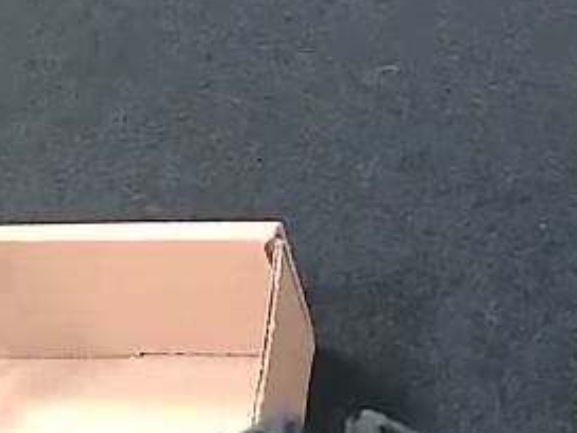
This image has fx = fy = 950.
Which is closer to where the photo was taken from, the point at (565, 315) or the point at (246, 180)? point at (565, 315)
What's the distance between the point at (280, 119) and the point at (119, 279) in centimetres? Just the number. 10.3
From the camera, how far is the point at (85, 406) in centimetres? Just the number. 27.9
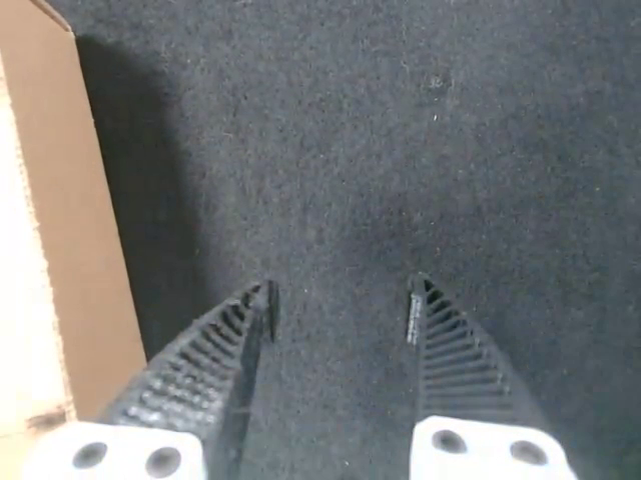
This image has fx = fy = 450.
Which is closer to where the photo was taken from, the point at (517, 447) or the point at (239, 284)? point at (517, 447)
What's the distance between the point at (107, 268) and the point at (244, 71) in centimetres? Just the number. 9.4
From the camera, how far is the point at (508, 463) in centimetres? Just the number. 7.3
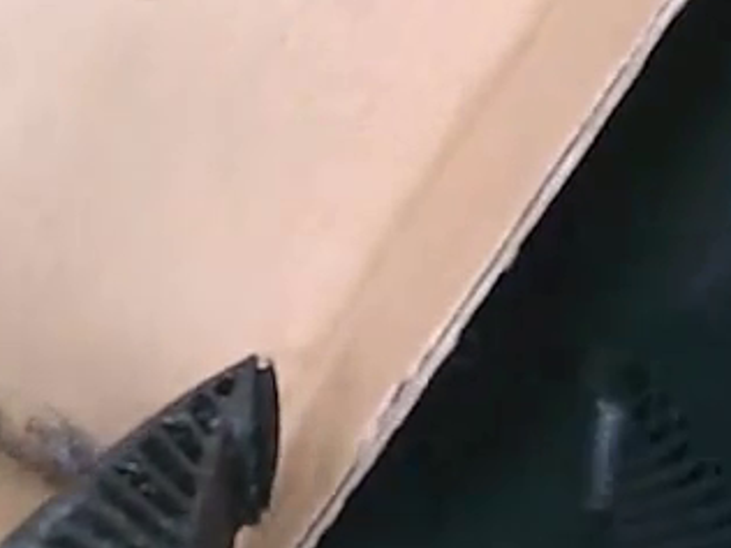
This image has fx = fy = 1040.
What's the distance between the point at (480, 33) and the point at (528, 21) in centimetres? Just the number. 0.8
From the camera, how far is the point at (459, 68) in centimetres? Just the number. 16.6
